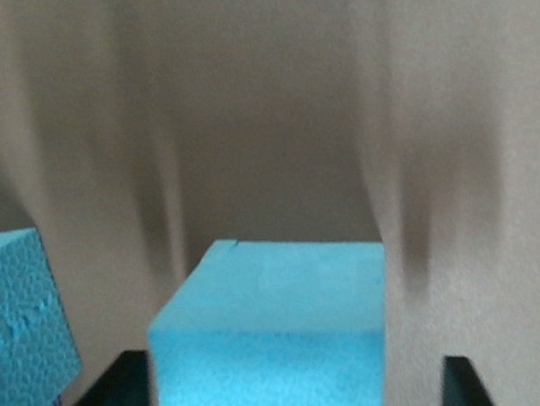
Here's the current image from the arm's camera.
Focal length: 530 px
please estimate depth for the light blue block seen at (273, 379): The depth at the light blue block seen at (273, 379) is 4.9 in.
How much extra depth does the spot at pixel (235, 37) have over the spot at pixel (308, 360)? The difference in camera distance, the spot at pixel (235, 37) minus the spot at pixel (308, 360), is 1.8 in.
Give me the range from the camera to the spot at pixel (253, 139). The camera is separated from the spot at pixel (253, 139) by 6.9 in.
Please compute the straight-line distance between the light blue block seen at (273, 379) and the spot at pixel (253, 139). In the real scene, the light blue block seen at (273, 379) and the spot at pixel (253, 139) are separated by 3.2 in, point to point.
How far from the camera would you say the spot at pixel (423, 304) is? Relative to the camera, the spot at pixel (423, 304) sits at a depth of 7.1 in.
